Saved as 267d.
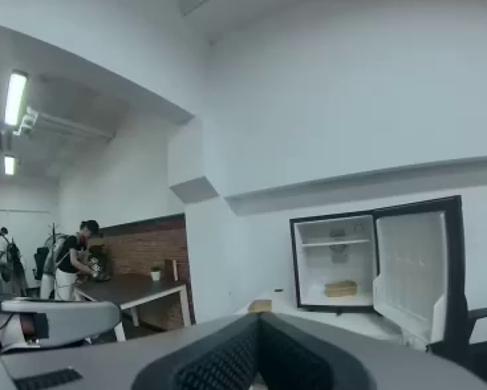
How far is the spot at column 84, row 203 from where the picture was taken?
Roughly 3.23 meters from the viewpoint.

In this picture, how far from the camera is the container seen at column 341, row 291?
It's roughly 0.88 meters from the lens.

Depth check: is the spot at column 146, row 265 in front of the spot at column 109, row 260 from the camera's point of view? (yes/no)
yes

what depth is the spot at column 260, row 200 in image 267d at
1.55 meters.

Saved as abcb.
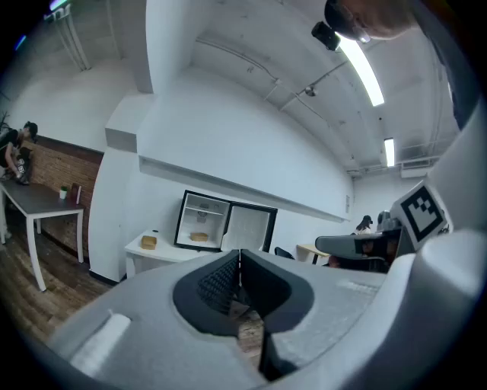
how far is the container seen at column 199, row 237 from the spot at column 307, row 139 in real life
Roughly 2.60 meters in a straight line.

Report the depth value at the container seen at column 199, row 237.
Its depth is about 0.99 meters.

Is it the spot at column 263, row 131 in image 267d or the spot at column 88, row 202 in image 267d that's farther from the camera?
It's the spot at column 88, row 202 in image 267d.

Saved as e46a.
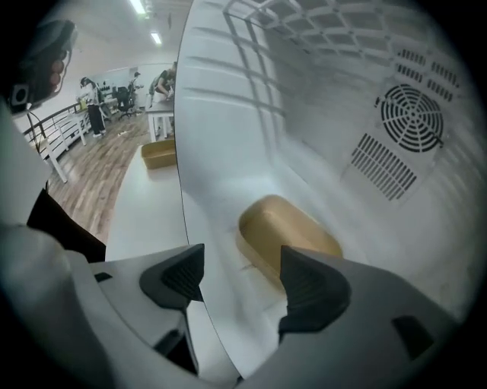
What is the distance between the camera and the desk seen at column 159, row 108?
Somewhere near 1.04 meters.

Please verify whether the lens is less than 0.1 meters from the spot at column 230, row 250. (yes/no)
no

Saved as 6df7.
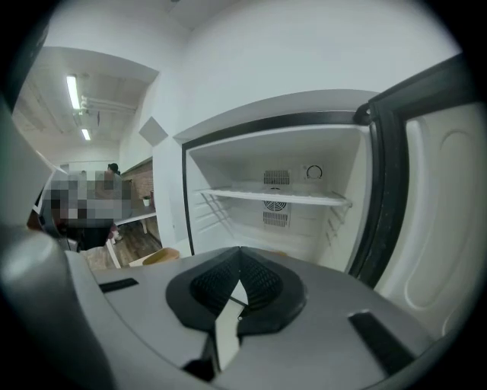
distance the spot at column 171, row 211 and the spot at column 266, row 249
That's roughly 0.80 meters.

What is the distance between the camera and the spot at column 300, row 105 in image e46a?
About 0.17 meters.

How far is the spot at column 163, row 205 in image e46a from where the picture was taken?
Its depth is about 0.25 meters.

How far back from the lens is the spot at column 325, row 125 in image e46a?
It's roughly 0.14 meters from the lens.

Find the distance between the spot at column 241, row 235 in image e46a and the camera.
Around 0.18 meters.

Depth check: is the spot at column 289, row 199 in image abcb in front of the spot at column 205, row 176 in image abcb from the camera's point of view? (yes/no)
no

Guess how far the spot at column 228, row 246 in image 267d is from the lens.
1.50 meters.

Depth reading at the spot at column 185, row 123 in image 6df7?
That's 0.68 meters.

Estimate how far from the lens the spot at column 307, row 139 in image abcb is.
Around 2.11 meters.

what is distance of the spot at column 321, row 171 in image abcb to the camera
It's 2.27 meters away.

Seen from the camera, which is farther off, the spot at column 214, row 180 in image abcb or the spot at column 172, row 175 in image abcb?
Probably the spot at column 214, row 180 in image abcb.

